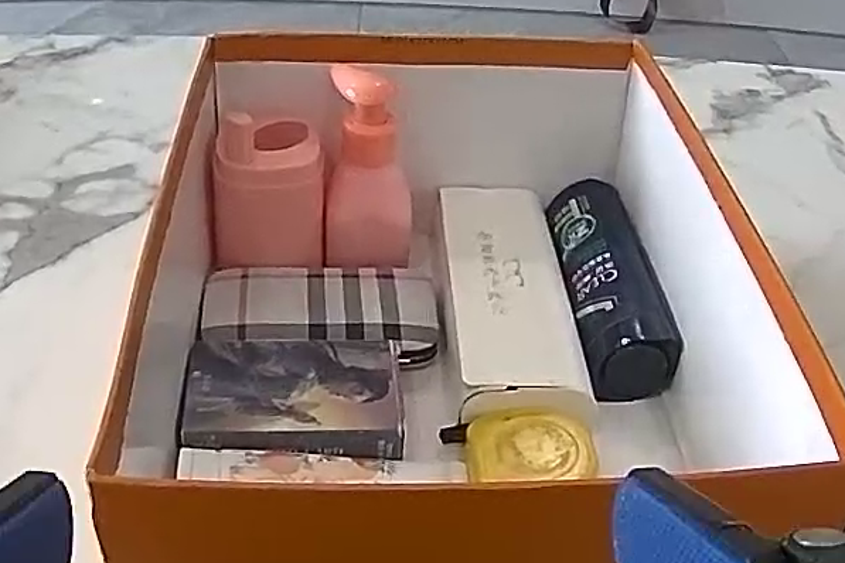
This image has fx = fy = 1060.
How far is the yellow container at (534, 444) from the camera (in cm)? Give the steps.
Physical span ~ 4.9 cm
Edges: (466, 448), (594, 445)
Apparent span = sqrt((594 - 466)**2 + (448 - 445)**2) = 128 px
Distance = focal length * physical span / apparent span = 1060 * 4.9 / 128 = 40.6 cm
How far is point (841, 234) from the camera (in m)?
0.549
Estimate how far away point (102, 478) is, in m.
0.255
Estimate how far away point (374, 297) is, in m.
0.463
